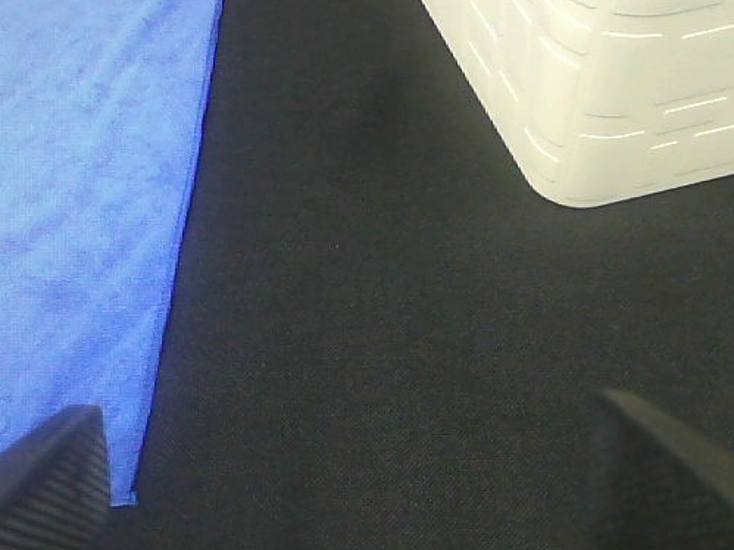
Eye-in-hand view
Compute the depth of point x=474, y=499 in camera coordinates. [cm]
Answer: 33.2 cm
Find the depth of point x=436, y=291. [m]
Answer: 0.400 m
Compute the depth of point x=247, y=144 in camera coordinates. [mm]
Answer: 472 mm
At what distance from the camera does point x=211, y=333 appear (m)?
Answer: 0.385 m
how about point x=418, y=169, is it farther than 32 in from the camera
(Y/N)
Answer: N
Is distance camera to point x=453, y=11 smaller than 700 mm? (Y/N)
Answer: Y
